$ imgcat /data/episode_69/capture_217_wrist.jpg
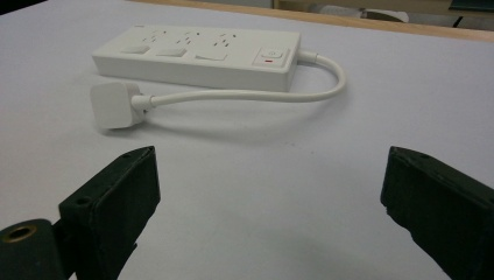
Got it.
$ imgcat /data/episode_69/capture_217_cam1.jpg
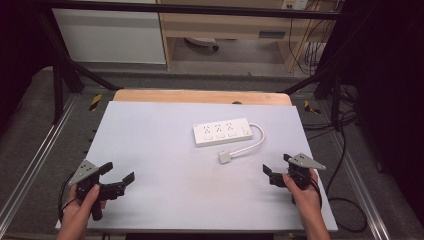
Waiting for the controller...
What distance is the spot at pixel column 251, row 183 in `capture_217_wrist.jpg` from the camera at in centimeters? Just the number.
16.2
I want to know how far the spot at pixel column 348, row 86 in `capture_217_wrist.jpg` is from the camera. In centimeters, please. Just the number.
23.2
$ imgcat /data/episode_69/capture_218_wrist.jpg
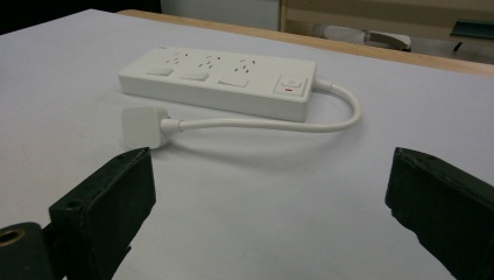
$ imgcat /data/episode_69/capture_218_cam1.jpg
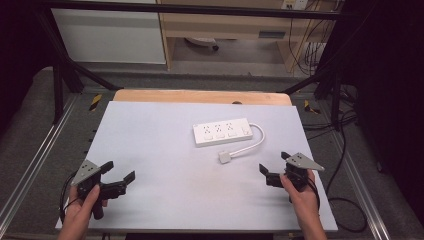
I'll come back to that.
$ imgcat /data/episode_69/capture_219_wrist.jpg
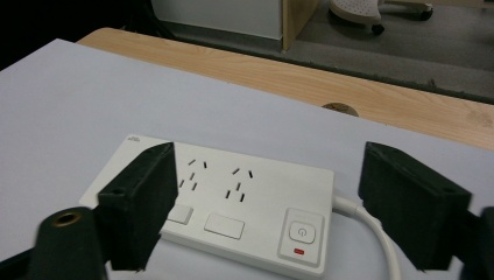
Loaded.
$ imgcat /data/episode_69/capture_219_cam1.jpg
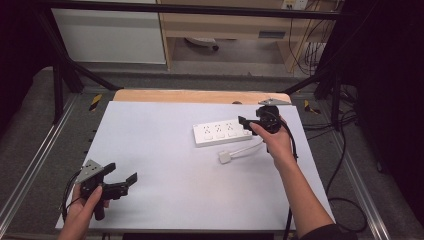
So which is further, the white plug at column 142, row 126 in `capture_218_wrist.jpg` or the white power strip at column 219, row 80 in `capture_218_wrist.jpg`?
white power strip
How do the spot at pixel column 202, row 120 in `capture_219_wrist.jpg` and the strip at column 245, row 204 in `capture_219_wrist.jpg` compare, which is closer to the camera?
strip at column 245, row 204 in `capture_219_wrist.jpg`
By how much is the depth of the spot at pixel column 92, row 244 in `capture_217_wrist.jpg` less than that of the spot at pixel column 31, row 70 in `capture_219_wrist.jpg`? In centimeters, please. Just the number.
37.0
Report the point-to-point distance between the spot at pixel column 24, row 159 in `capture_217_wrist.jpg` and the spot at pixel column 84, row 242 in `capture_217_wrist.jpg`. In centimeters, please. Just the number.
18.7
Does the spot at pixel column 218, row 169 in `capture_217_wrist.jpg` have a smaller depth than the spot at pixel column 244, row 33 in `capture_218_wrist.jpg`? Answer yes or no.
yes
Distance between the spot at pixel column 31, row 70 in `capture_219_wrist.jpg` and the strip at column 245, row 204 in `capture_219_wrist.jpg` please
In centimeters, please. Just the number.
46.3
